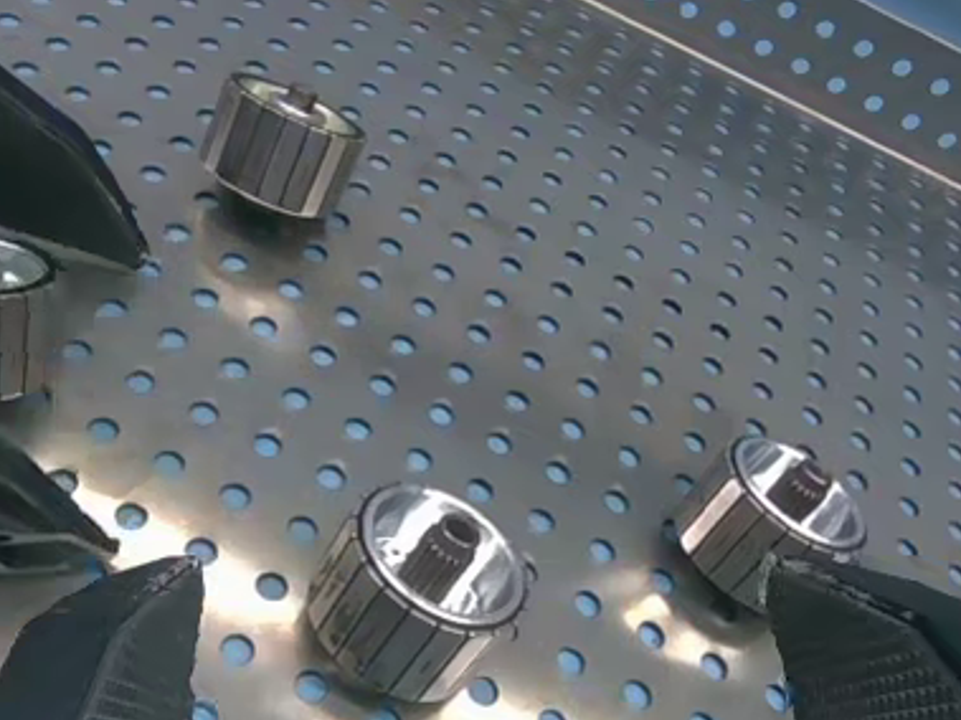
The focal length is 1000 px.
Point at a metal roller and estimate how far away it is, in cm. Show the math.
Pixel: (417, 581)
Edge pixels: (342, 524), (474, 657)
Size in pixels = √((474 - 342)² + (657 - 524)²) = 187 px
Actual size ≈ 3.3 cm
Distance from the camera = focal length × actual size / size in pixels = 1000 × 3.3 / 187 = 17.6 cm
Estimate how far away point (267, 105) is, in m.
0.237
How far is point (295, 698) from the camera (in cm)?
18.8
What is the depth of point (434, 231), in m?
0.283
